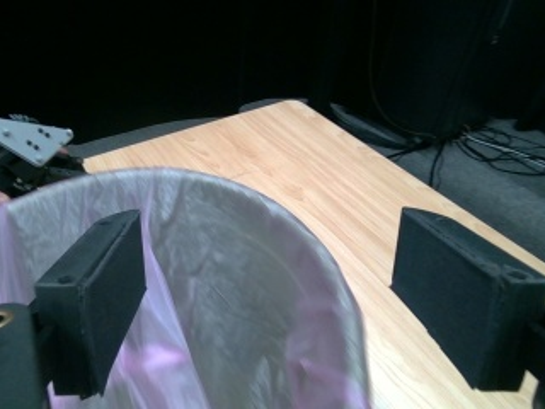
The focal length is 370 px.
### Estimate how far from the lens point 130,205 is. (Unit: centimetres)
22.8

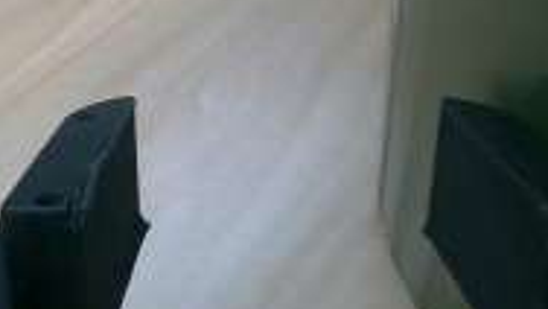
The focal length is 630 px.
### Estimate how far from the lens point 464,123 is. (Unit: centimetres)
9.7

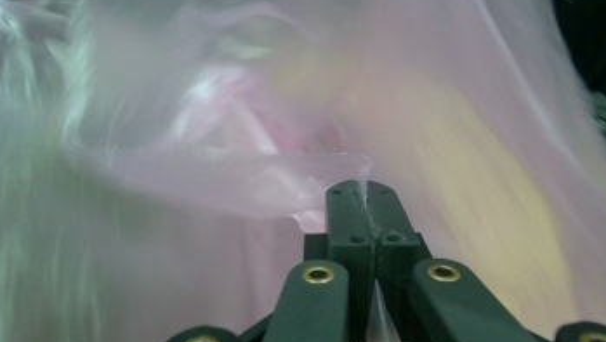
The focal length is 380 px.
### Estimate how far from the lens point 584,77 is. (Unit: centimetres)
188.8

